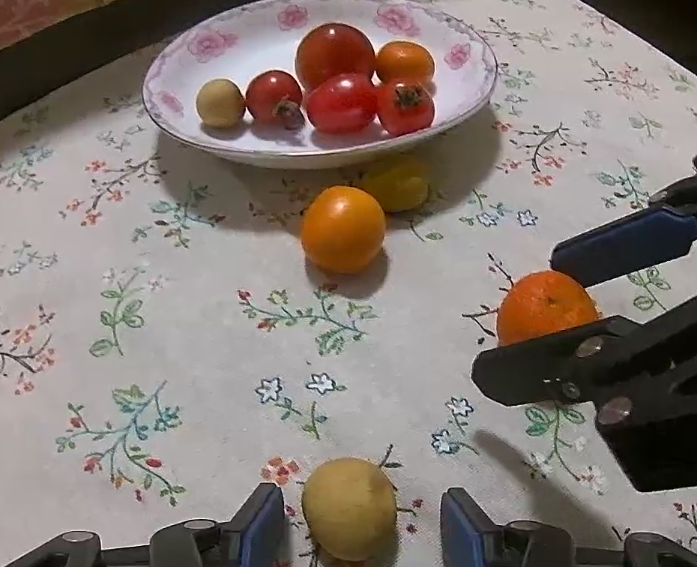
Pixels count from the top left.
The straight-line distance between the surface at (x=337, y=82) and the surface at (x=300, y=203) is 6.4 cm.
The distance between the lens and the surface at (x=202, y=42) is 31.2 cm.
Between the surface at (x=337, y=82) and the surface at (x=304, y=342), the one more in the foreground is the surface at (x=304, y=342).
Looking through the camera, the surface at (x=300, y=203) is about 25.5 cm away.
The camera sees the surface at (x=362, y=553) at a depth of 14.2 cm.
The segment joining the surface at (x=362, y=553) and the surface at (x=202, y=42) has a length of 29.5 cm.
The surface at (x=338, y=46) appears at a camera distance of 27.1 cm.
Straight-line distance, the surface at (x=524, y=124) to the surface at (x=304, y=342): 18.2 cm.
